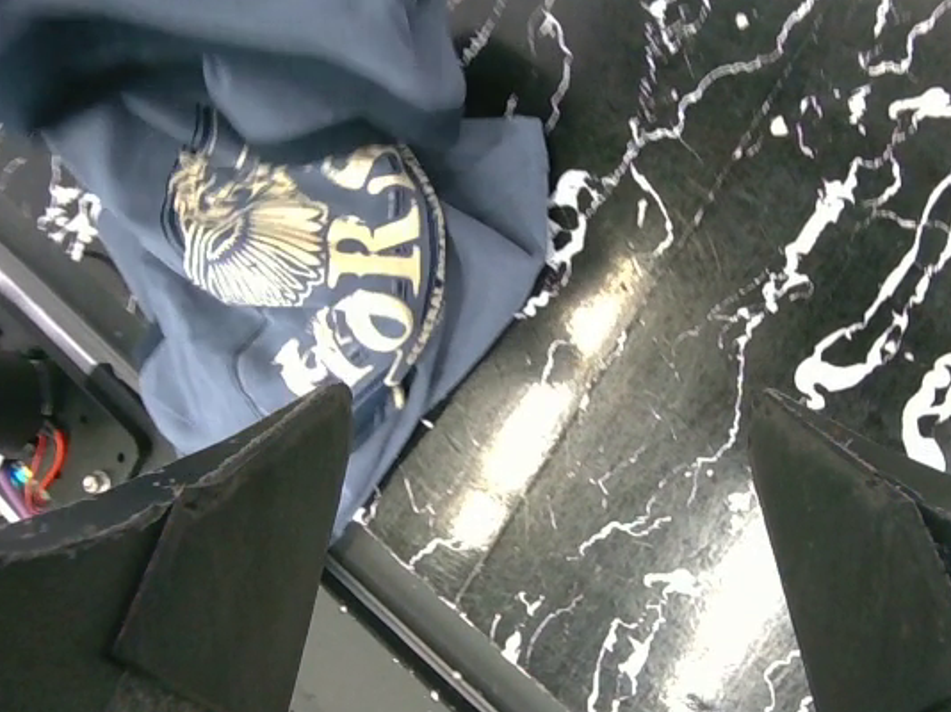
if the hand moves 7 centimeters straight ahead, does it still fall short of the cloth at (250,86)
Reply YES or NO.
YES.
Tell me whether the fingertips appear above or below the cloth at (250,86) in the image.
Below.
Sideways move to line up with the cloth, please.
10.6 centimeters left.
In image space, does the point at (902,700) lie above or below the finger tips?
Below.
